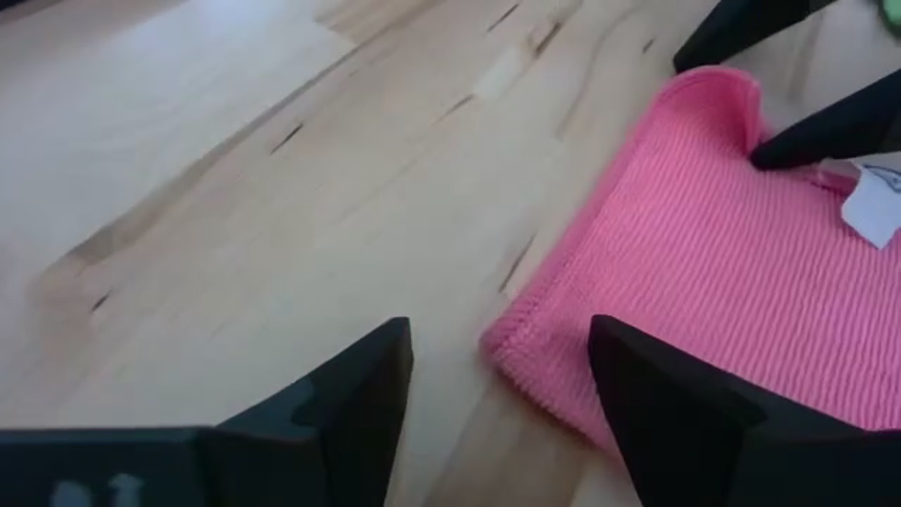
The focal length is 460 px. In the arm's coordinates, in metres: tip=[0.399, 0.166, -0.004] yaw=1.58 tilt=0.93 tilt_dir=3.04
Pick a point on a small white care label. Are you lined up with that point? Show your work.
Small white care label: pixel (870, 210)
Spot straight below the gripper: (496, 337)
Error right in the picture ~ 0.120 m
Error up in the picture ~ 0.046 m
Picture right, in the arm's axes = (cos(yaw), sin(yaw)) = (cos(1.58), sin(1.58)) = (-0.009, 1.000)
Picture up, in the arm's axes = (-sin(yaw), cos(yaw)) = (-1.000, -0.009)
Move = error right * picture right + error up * picture up = 0.120 * (-0.009, 1.000) + 0.046 * (-1.000, -0.009) = (-0.047, 0.120) m
Target = tip + move = (0.399, 0.166) + (-0.047, 0.120) = (0.352, 0.286) m
Length of the move = sqrt((-0.047)**2 + 0.120**2) = 0.129 m
Lined up (within 0.02 m)? 0.129 >= 0.02, so no
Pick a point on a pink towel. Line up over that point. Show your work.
Pink towel: pixel (708, 251)
Spot straight below the gripper: (496, 337)
Error right in the picture ~ 0.063 m
Error up in the picture ~ 0.029 m
Picture right, in the arm's axes = (cos(yaw), sin(yaw)) = (cos(1.58), sin(1.58)) = (-0.009, 1.000)
Picture up, in the arm's axes = (-sin(yaw), cos(yaw)) = (-1.000, -0.009)
Move = error right * picture right + error up * picture up = 0.063 * (-0.009, 1.000) + 0.029 * (-1.000, -0.009) = (-0.030, 0.063) m
Target = tip + move = (0.399, 0.166) + (-0.030, 0.063) = (0.369, 0.229) m
Length of the move = sqrt((-0.030)**2 + 0.063**2) = 0.070 m
Lined up before moving (within 0.02 m)? 0.070 >= 0.02, so no
